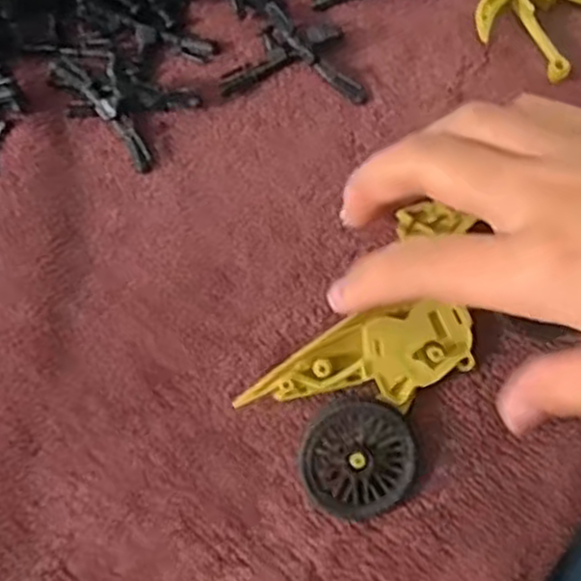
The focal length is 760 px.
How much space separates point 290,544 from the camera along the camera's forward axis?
0.258m

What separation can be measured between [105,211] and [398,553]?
6.12 inches

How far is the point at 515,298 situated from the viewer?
19.3 cm

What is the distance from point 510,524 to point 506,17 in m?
0.179

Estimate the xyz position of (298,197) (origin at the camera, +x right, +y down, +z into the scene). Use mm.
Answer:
(4, -34, 275)

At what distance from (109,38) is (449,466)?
0.196m

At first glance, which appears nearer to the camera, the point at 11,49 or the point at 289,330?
the point at 289,330

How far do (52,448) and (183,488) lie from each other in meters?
0.045

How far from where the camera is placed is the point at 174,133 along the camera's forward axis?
288mm

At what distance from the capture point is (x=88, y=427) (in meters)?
0.275

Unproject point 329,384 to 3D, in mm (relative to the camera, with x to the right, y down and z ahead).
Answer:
(14, 31, 255)

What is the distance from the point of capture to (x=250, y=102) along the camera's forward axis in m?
0.285

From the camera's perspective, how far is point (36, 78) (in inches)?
11.82

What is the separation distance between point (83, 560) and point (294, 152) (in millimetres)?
152

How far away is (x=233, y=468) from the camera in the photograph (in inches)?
10.46

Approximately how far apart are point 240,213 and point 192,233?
18 millimetres

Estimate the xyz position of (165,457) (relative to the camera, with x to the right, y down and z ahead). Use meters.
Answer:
(-0.039, 0.054, 0.269)

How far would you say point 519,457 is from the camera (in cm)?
24.6

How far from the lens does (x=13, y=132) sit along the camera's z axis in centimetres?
29.4

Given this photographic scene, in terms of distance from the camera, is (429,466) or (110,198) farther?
(110,198)

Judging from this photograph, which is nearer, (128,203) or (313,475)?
(313,475)
